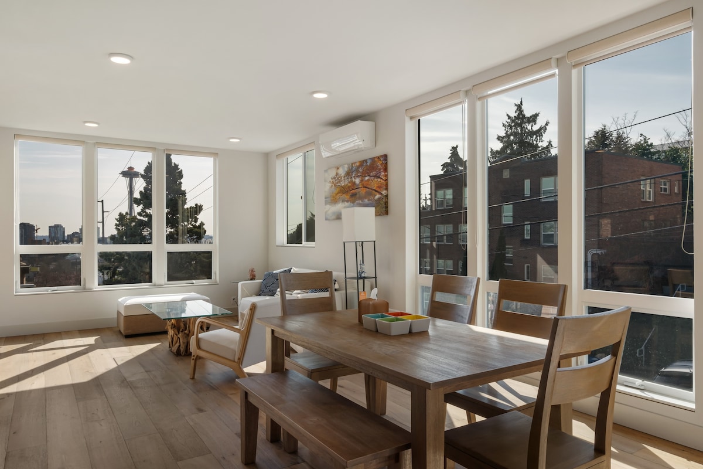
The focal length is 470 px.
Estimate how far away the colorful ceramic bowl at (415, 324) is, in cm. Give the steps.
Endpoints: (401, 317), (430, 317)
True size ≈ 13.9 cm
Size in pixels = 430 - 401 = 29 px
Distance = focal length × true size / size in pixels = 470 × 13.9 / 29 = 225.3 cm
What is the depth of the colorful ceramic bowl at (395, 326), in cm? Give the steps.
Endpoints: (376, 326), (410, 326)
True size ≈ 16.0 cm
Size in pixels = 410 - 376 = 34 px
Distance = focal length × true size / size in pixels = 470 × 16.0 / 34 = 221.2 cm
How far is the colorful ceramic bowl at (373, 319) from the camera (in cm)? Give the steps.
Endpoints: (362, 318), (390, 316)
True size ≈ 14.4 cm
Size in pixels = √((390 - 362)² + (318 - 316)²) = 28 px
Distance = focal length × true size / size in pixels = 470 × 14.4 / 28 = 241.7 cm
